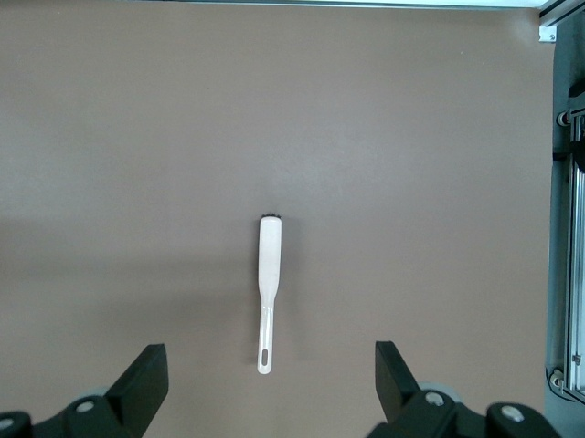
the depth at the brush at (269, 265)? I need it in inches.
25

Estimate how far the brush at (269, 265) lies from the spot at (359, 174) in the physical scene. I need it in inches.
10

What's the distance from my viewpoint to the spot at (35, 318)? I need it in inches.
26

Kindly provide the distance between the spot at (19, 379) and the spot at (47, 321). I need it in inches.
5

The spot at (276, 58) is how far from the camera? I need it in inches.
26

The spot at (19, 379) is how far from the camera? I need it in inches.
26

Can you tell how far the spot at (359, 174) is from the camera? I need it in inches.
27

